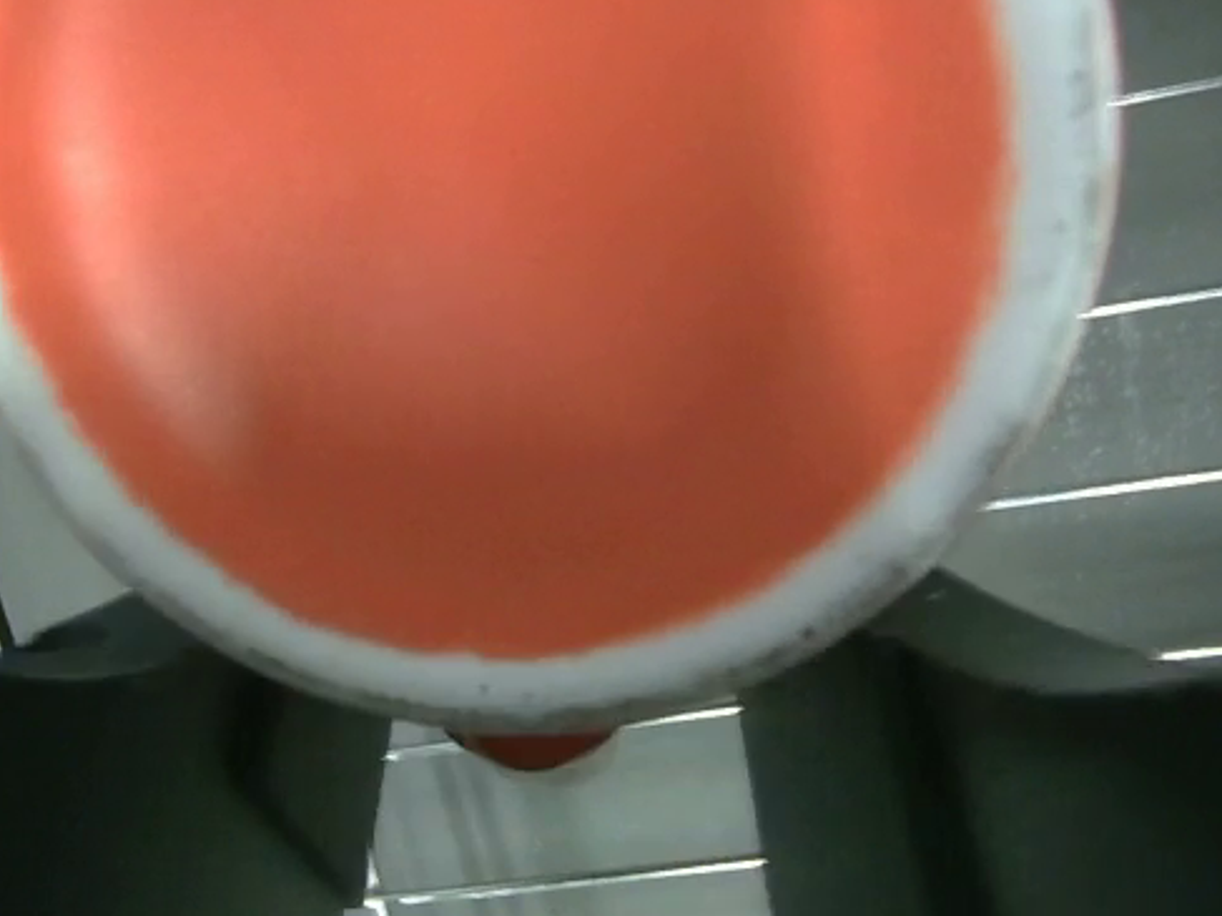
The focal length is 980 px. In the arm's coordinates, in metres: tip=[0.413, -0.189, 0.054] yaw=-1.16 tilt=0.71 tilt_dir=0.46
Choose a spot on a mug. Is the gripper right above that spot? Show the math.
Mug: pixel (513, 181)
Going straight down, the gripper lands at: (573, 405)
Gap right in the picture ≈ 0.001 m
Gap up in the picture ≈ 0.042 m
Picture right, in the arm's axes = (cos(yaw), sin(yaw)) = (cos(-1.16), sin(-1.16)) = (0.399, -0.917)
Picture up, in the arm's axes = (-sin(yaw), cos(yaw)) = (0.917, 0.399)
Move = gap right × picture right + gap up × picture up = 0.001 × (0.399, -0.917) + 0.042 × (0.917, 0.399) = (0.039, 0.016) m
New position = tip + move = (0.413, -0.189) + (0.039, 0.016) = (0.452, -0.173) m
Distance to move = √(0.039² + 0.016²) = 0.042 m
Lined up (within 0.02 m)? 0.042 ≥ 0.02, so no
